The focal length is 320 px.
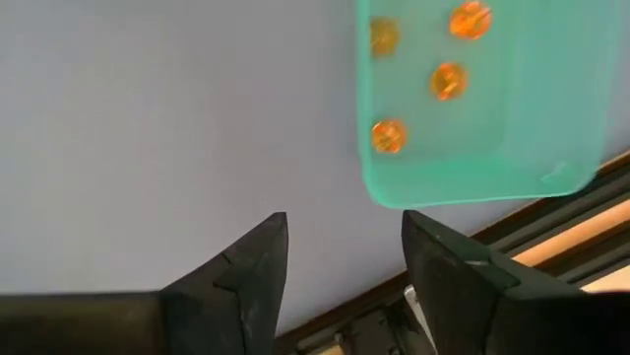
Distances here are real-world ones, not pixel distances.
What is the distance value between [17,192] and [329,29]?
24.7 centimetres

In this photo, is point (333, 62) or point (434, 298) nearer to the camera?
point (434, 298)

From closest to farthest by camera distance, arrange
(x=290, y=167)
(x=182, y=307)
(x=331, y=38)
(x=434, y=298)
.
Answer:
(x=182, y=307), (x=434, y=298), (x=331, y=38), (x=290, y=167)

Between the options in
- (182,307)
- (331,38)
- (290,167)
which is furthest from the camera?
(290,167)

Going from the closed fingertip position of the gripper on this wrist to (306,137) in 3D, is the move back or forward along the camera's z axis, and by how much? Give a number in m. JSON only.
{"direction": "forward", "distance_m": 0.114}

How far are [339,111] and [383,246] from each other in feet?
0.352

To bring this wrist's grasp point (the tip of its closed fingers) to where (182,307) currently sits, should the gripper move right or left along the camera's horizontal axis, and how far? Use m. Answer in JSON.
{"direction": "left", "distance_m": 0.027}

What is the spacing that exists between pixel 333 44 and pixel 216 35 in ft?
0.248

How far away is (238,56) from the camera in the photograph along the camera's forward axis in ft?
0.682

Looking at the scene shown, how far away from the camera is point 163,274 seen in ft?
0.806

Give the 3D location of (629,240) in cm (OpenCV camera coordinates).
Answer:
(24.0, 4.8, 24.1)

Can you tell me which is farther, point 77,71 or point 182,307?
point 77,71

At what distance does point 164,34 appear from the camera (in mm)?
203

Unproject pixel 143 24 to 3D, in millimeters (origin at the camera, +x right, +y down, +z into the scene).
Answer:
(-108, -97, 201)

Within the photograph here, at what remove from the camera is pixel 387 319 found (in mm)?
226

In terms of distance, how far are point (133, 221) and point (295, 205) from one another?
0.120 metres

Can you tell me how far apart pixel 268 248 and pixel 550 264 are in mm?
260

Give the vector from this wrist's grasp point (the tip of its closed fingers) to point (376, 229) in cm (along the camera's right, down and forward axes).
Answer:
(3.7, 2.1, 13.3)

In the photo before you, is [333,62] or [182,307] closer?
[182,307]

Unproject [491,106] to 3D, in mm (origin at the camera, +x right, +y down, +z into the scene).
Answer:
(123, -49, 220)

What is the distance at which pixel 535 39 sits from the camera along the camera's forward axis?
0.680 ft

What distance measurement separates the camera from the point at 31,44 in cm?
20.2

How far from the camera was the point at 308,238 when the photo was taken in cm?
24.2

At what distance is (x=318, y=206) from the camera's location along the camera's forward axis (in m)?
0.236

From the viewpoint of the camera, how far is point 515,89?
0.217 m

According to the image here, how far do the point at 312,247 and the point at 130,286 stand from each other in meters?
0.146

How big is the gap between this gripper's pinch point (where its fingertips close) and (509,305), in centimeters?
5.9
